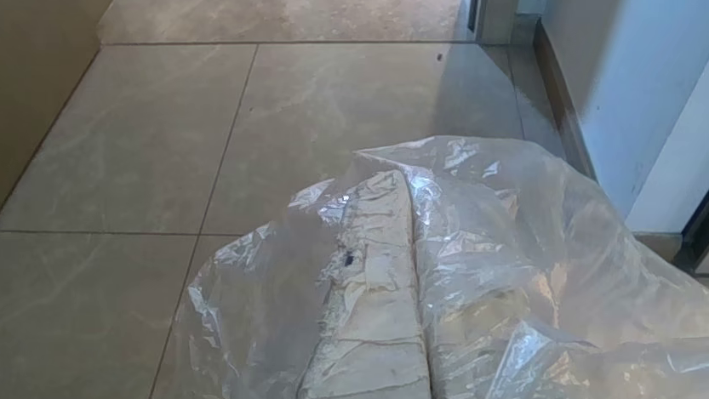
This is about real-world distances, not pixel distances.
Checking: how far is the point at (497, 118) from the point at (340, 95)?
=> 1.1 feet
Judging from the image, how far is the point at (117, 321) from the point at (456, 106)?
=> 2.6 feet
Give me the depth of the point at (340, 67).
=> 4.3 feet
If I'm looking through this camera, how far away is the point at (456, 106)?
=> 3.9 feet
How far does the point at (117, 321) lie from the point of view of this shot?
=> 2.9 feet
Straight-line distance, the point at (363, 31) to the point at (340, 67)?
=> 0.6 feet
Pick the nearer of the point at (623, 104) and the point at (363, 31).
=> the point at (623, 104)
